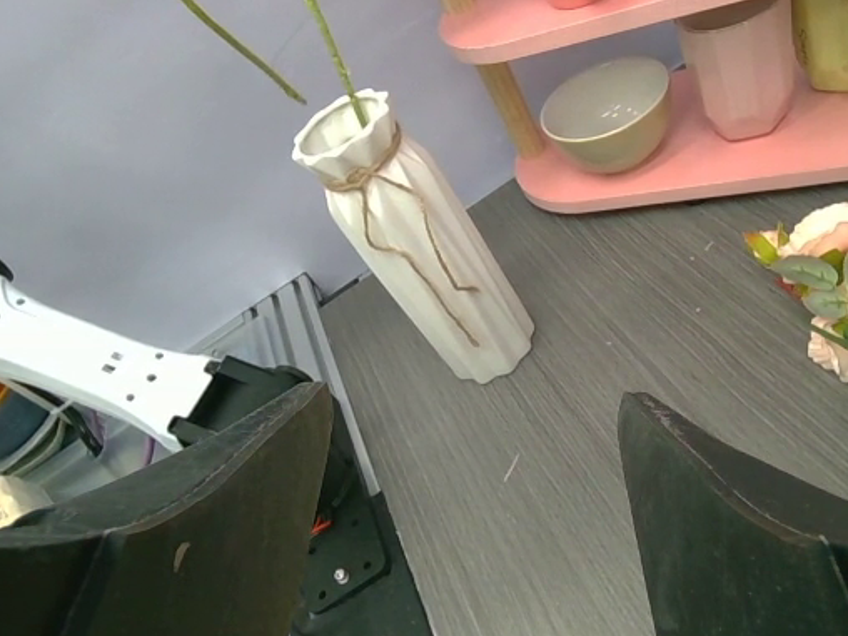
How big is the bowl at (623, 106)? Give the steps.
True span ≈ 11.3 cm
Opposite edges: (541, 115), (668, 115)
Span in pixels = 668 - 541 = 127 px
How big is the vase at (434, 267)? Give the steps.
True span ≈ 24.2 cm
Opposite edges: (328, 108), (505, 373)
Span in pixels = √((505 - 328)² + (373 - 108)²) = 319 px
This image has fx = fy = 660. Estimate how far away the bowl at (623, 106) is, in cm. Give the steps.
Depth = focal length × true span / span in pixels = 660 × 11.3 / 127 = 58.7 cm
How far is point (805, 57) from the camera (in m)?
0.519
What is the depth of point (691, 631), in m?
0.100
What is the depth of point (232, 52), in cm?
61.1
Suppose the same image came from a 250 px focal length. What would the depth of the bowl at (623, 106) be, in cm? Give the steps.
Depth = focal length × true span / span in pixels = 250 × 11.3 / 127 = 22.2 cm
